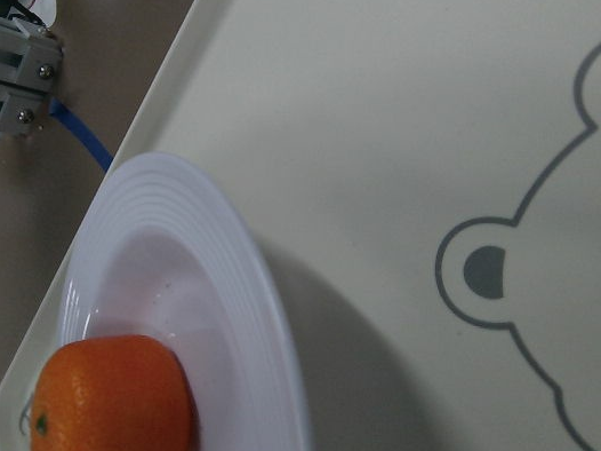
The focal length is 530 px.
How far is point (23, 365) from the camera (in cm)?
32.9
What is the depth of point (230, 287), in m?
0.15
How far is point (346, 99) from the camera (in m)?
0.21
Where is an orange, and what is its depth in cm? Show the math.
Position in the image: (112, 402)
Edges: (32, 407), (192, 407)
Size in the image = 192 - 32 = 160 px
Real size ≈ 5.9 cm
Distance = focal length · real size / size in the image = 530 · 5.9 / 160 = 19.5 cm
